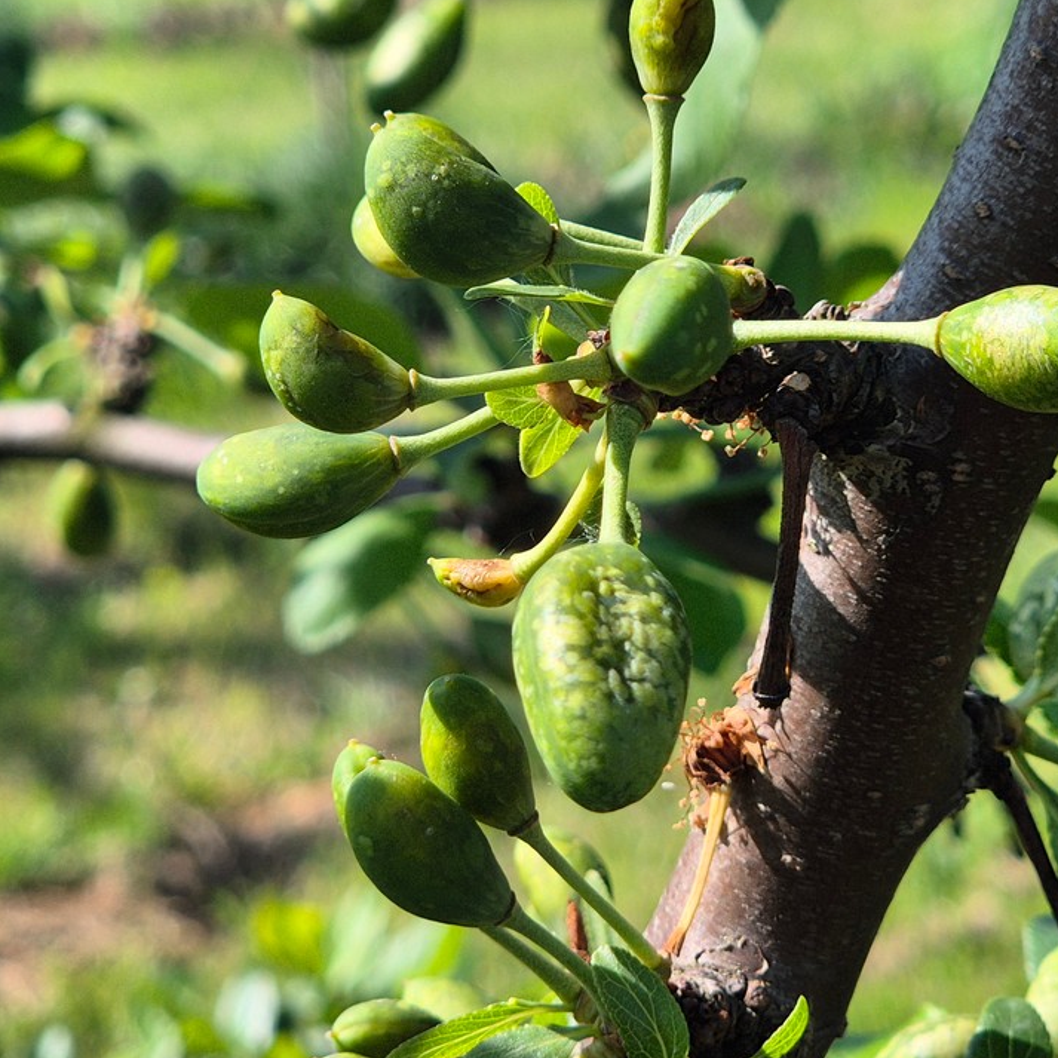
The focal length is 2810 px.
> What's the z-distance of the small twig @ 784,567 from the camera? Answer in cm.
~19.8 cm.
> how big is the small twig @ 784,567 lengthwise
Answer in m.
~0.020 m.
